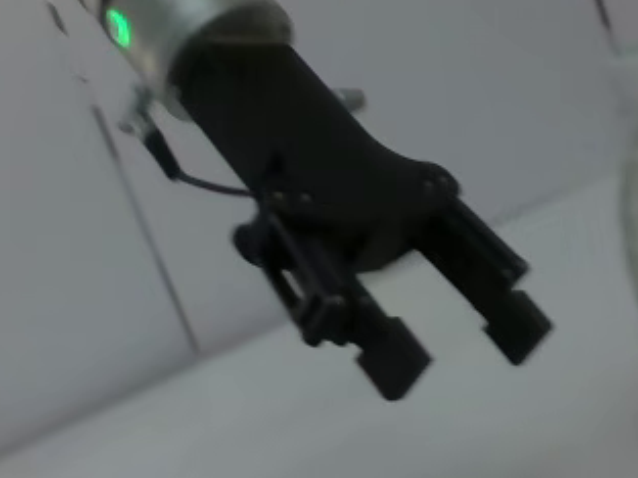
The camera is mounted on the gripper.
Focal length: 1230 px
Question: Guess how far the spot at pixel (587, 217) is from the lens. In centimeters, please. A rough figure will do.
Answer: That's 95 cm.

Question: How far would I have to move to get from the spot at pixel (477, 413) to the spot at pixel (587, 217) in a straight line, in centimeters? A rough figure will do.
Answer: It's about 34 cm.

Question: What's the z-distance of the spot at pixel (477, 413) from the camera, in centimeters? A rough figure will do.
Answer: It's roughly 65 cm from the lens.

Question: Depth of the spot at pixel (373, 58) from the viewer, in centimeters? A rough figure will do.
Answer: Depth: 98 cm.

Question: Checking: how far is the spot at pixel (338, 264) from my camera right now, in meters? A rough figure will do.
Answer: 0.42 m, roughly.

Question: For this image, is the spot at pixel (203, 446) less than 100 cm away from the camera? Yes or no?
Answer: yes

